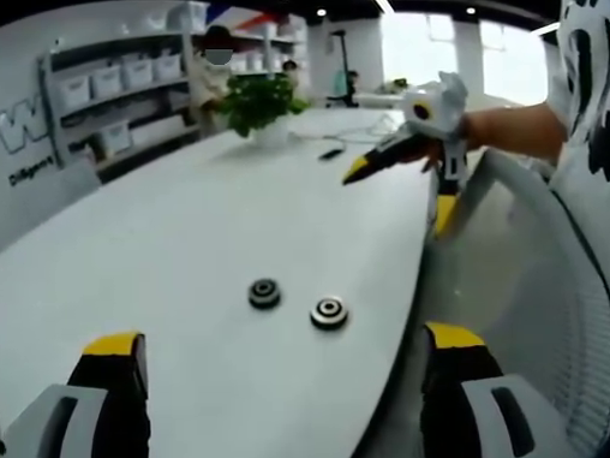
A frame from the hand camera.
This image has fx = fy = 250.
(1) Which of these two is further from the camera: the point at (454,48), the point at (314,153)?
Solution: The point at (454,48)
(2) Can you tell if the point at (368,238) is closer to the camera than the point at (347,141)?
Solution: Yep
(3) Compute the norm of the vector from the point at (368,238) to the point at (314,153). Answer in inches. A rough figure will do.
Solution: 21 inches
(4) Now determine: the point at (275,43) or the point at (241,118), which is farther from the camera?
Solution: The point at (275,43)
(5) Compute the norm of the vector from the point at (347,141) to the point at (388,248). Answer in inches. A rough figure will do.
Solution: 28 inches
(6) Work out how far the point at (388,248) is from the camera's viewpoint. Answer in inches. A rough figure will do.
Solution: 16 inches
